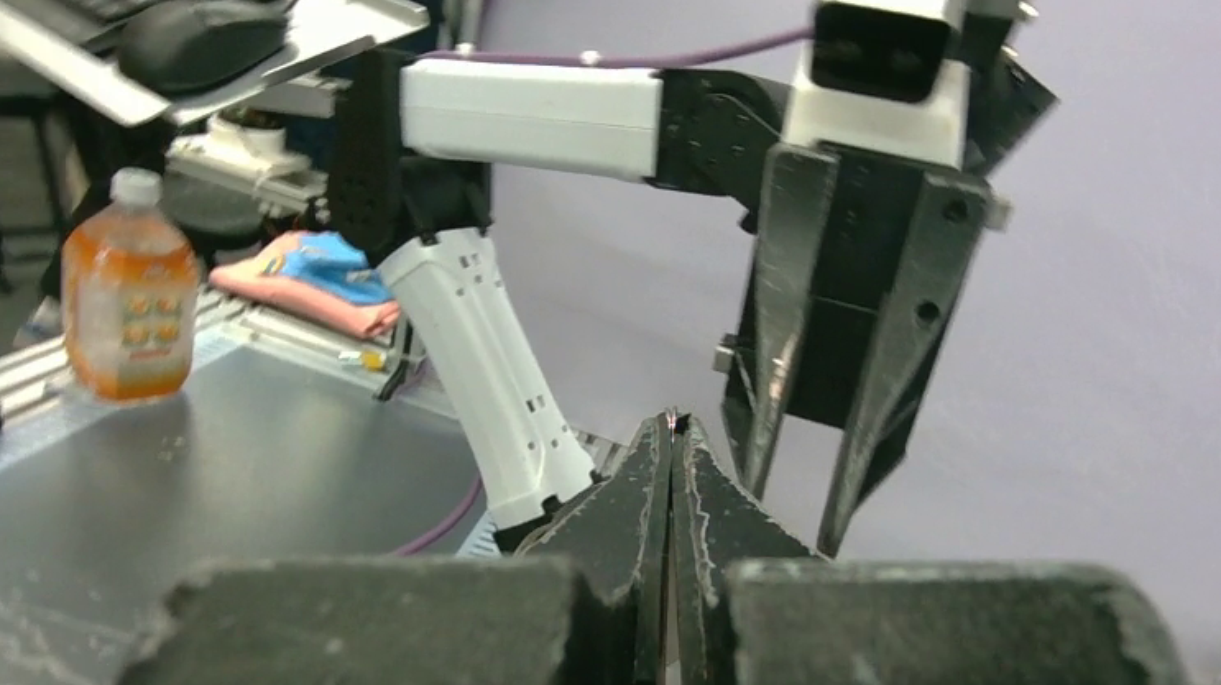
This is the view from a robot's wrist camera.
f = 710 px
> For this image, determine the depth of the bottle.
Options: 105.2 centimeters | 57.2 centimeters
57.2 centimeters
> From the image, estimate how long the bottle really is.
Options: 2.8 centimeters | 5.4 centimeters | 20.1 centimeters | 10.5 centimeters
20.1 centimeters
